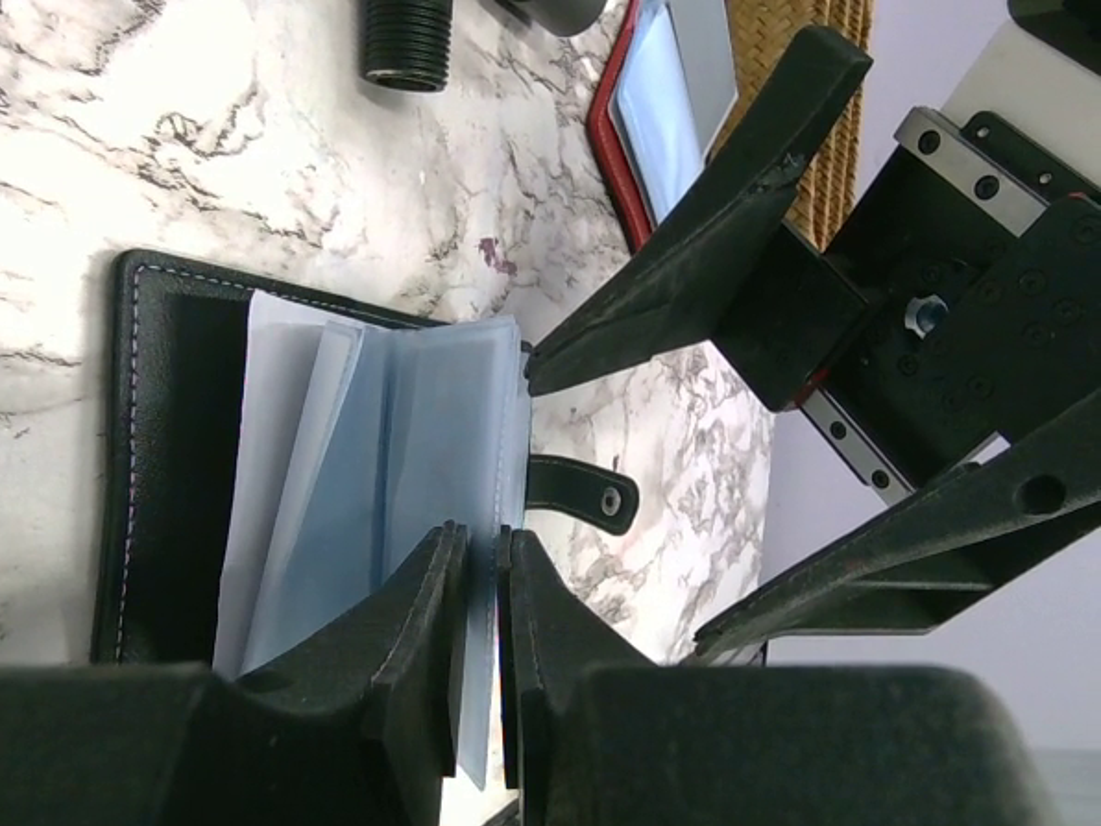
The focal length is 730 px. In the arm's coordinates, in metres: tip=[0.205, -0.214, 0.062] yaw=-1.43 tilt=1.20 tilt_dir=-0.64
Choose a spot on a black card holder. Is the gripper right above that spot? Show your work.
Black card holder: pixel (180, 331)
Spot straight below the gripper: (359, 525)
Offset right in the image ≈ -0.033 m
Offset up in the image ≈ 0.043 m
Image right, in the arm's axes = (cos(yaw), sin(yaw)) = (cos(-1.43), sin(-1.43)) = (0.140, -0.990)
Image up, in the arm's axes = (-sin(yaw), cos(yaw)) = (0.990, 0.140)
Move = offset right * image right + offset up * image up = -0.033 * (0.140, -0.990) + 0.043 * (0.990, 0.140) = (0.038, 0.039) m
New position = tip + move = (0.205, -0.214) + (0.038, 0.039) = (0.243, -0.175) m
Length of the move = sqrt(0.038^2 + 0.039^2) = 0.054 m
Lined up (within 0.02 m)? 0.054 >= 0.02, so no
